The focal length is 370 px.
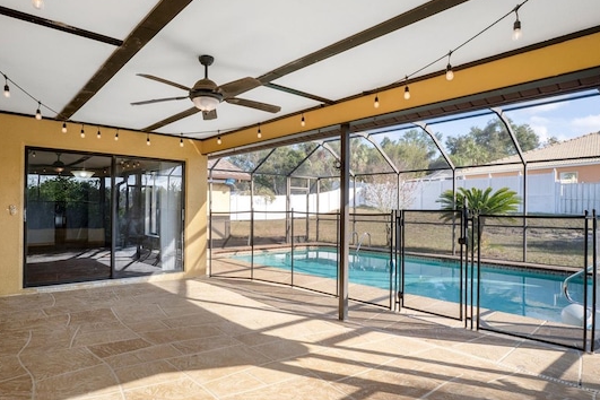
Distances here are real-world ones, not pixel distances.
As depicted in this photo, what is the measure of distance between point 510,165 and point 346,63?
7032 millimetres

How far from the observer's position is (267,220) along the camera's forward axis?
39.9 feet

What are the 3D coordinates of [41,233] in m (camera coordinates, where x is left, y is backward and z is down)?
(4.14, -5.78, 0.53)

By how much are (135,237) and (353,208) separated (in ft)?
23.7

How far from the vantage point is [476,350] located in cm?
353

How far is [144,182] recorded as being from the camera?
22.3 feet

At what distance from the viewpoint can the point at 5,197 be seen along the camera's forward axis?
5292mm

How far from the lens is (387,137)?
13.7 meters

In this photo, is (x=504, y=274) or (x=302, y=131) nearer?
(x=302, y=131)

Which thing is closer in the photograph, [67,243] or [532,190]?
[67,243]

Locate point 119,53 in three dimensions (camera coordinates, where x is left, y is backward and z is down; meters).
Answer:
(1.61, -3.26, -1.30)

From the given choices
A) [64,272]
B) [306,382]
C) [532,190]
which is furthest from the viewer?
[532,190]

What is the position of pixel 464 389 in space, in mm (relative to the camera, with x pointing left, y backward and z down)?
(-1240, -2767, 1425)

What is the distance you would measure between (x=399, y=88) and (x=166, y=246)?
5.15m

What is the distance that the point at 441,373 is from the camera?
3.04m

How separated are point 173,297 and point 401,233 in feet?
11.3

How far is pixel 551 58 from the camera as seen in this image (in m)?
3.06

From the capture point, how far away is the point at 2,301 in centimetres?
502

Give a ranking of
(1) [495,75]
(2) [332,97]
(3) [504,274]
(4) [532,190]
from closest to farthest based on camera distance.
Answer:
(1) [495,75], (2) [332,97], (3) [504,274], (4) [532,190]

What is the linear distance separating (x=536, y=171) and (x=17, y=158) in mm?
11593

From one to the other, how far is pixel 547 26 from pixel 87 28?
3488 mm

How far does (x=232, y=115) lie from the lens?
18.1 ft

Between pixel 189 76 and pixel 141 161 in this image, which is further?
pixel 141 161
